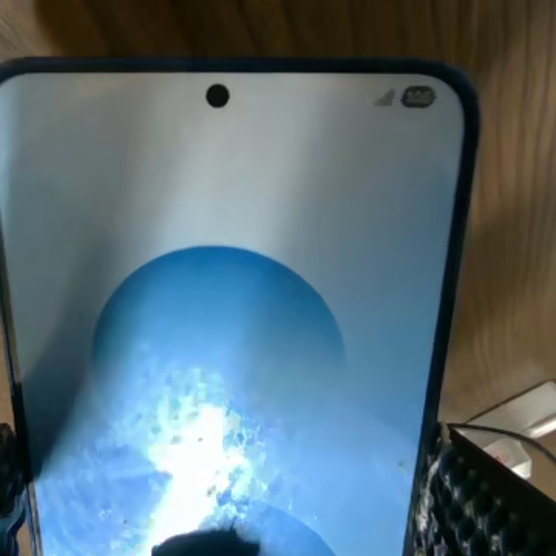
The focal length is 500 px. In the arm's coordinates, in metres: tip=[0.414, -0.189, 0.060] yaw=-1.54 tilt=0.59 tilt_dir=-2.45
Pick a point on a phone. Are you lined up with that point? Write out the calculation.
Phone: pixel (223, 278)
Going straight down, the gripper lands at: (221, 456)
Gap right in the image ≈ 0.005 m
Gap up in the image ≈ 0.036 m
Image right, in the arm's axes = (cos(yaw), sin(yaw)) = (cos(-1.54), sin(-1.54)) = (0.031, -1.000)
Image up, in the arm's axes = (-sin(yaw), cos(yaw)) = (1.000, 0.031)
Move = gap right · image right + gap up · image up = 0.005 · (0.031, -1.000) + 0.036 · (1.000, 0.031) = (0.036, -0.004) m
Target = tip + move = (0.414, -0.189) + (0.036, -0.004) = (0.450, -0.193) m
Length of the move = √(0.036² + (-0.004)²) = 0.036 m
Lined up (within 0.02 m)? 0.036 ≥ 0.02, so no
